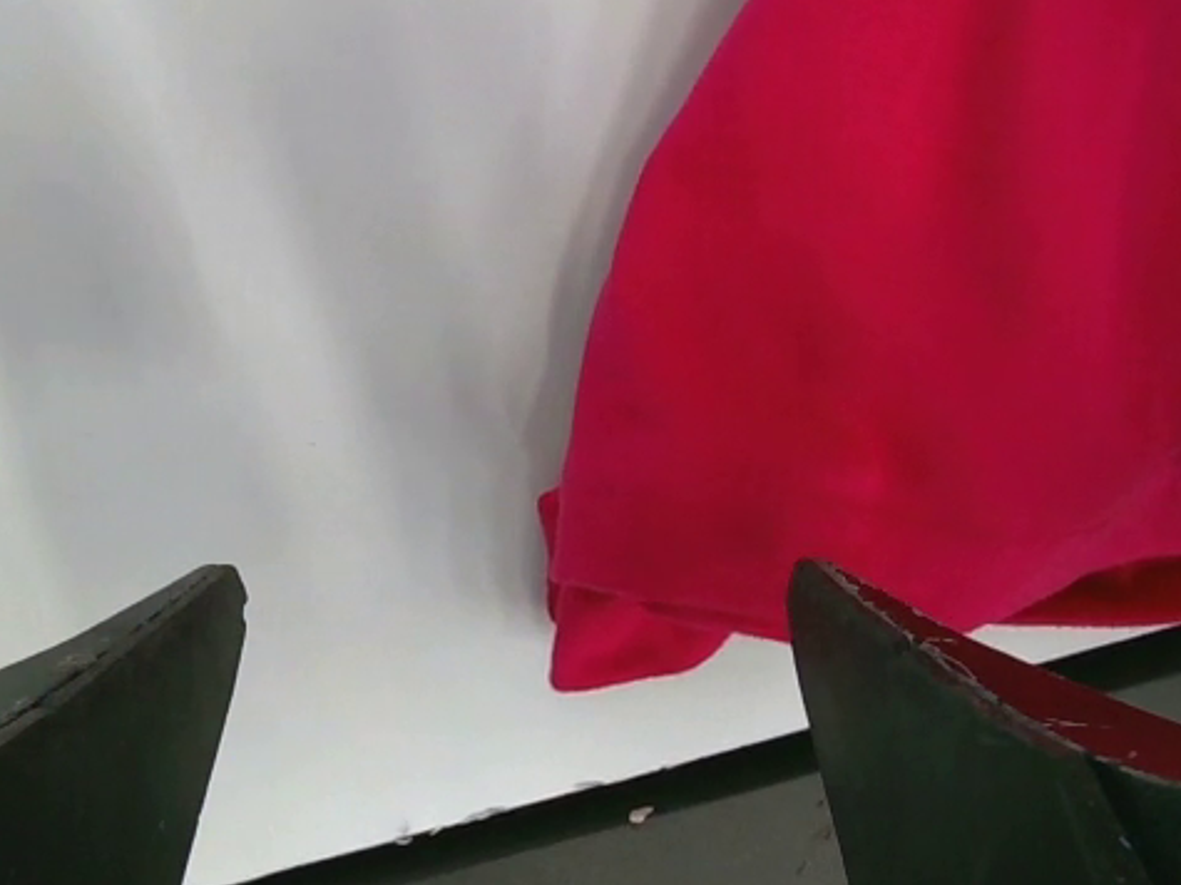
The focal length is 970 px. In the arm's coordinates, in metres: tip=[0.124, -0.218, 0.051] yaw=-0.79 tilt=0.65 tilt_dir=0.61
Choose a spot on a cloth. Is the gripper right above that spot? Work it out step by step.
Cloth: at (953, 314)
Spot straight below the gripper: (485, 508)
Gap right in the picture ≈ 0.079 m
Gap up in the picture ≈ 0.039 m
Picture right, in the arm's axes = (cos(yaw), sin(yaw)) = (cos(-0.79), sin(-0.79)) = (0.704, -0.710)
Picture up, in the arm's axes = (-sin(yaw), cos(yaw)) = (0.710, 0.704)
Move = gap right * picture right + gap up * picture up = 0.079 * (0.704, -0.710) + 0.039 * (0.710, 0.704) = (0.083, -0.029) m
Target = tip + move = (0.124, -0.218) + (0.083, -0.029) = (0.207, -0.247) m
Distance to move = sqrt(0.083^2 + (-0.029)^2) = 0.088 m
Lined up (within 0.02 m)? 0.088 >= 0.02, so no
